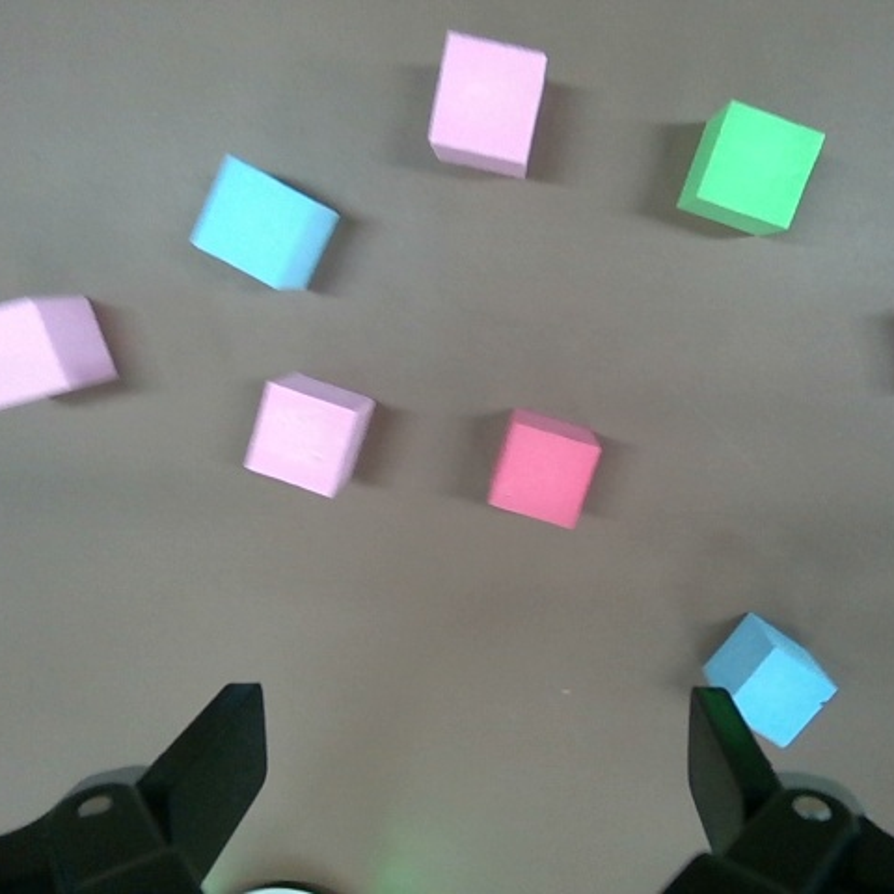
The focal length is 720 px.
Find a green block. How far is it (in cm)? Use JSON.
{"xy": [753, 159], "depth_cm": 44.0}
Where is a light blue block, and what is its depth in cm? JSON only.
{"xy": [779, 688], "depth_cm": 52.2}
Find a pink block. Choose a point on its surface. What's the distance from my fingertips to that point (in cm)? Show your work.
Where the fingertips would meet: pixel (476, 728), depth ≈ 16.4 cm
Pink block: pixel (492, 82), depth ≈ 43.0 cm
Forward = object depth - fingertip depth = 43.0 - 16.4 = 26.6 cm
Right of the fingertips ≈ -0.7 cm
Down from the fingertips ≈ -28.5 cm
Distance = √(forward² + right² + down²) = √(26.6² + (-0.7)² + (-28.5)²) = 39.0 cm
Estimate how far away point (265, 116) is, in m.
0.489
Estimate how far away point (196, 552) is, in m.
0.561
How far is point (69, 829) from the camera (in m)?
0.100
